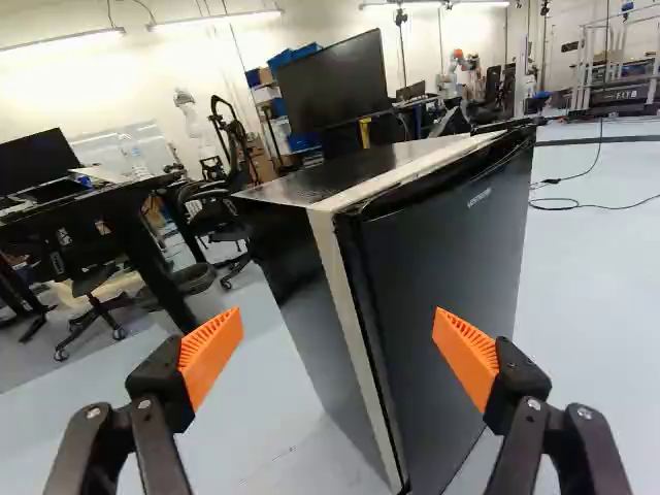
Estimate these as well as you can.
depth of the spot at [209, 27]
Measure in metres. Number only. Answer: 3.68
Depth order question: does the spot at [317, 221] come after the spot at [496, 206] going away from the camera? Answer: No.
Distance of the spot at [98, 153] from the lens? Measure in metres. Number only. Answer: 3.50
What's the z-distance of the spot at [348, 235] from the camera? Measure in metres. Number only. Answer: 0.25
